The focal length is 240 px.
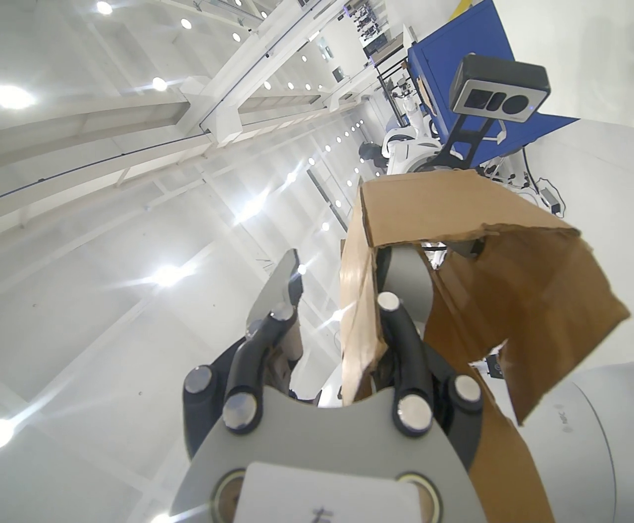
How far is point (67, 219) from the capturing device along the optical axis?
2794 millimetres

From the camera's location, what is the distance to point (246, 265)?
427.0 centimetres

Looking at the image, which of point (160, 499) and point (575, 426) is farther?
point (160, 499)

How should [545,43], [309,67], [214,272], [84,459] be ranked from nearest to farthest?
[545,43] < [84,459] < [214,272] < [309,67]

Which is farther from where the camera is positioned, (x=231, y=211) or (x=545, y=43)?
(x=231, y=211)

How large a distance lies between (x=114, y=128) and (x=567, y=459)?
5009mm

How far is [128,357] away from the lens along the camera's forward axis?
2804 millimetres

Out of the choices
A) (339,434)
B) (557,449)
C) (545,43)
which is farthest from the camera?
(545,43)

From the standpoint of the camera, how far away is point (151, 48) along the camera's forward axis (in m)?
3.682

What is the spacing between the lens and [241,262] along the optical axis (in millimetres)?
4226

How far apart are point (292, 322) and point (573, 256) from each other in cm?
11.2

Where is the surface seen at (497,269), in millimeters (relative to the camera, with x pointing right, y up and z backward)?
(99, -10, -132)

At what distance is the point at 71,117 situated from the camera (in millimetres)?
2672

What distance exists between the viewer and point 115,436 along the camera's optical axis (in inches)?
97.32

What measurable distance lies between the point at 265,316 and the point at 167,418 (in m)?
3.968

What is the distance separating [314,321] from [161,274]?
9.144ft

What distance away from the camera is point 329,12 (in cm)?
417.9

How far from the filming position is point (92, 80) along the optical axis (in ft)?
9.612

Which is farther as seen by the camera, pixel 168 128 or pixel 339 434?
pixel 168 128

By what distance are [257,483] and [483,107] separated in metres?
0.270

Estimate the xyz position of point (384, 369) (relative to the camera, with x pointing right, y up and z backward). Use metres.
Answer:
(0.021, -0.039, -0.078)

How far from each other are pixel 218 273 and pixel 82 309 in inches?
68.82

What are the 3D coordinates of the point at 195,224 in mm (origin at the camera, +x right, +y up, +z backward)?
(-2097, 452, -3903)
